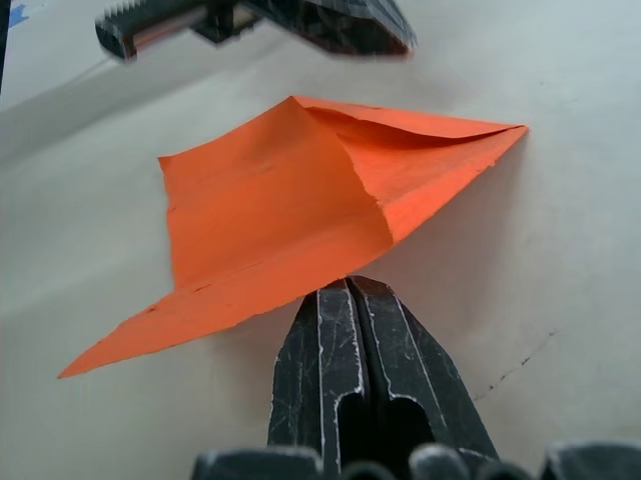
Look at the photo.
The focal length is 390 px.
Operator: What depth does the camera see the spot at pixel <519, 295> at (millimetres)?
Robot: 115
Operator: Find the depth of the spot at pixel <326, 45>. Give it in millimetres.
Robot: 147
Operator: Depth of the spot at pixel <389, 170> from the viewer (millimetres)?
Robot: 142
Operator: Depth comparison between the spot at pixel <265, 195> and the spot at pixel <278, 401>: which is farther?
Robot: spot at pixel <265, 195>
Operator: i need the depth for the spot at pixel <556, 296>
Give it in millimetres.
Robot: 112
